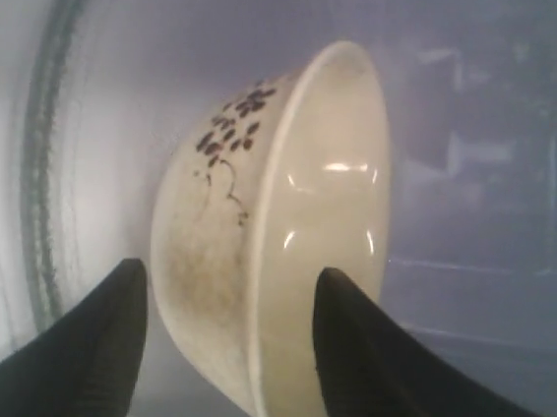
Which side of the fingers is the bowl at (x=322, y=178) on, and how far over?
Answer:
3.3 centimetres to the right or so.
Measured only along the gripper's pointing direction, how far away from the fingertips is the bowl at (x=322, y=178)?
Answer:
Approximately 7.8 centimetres.
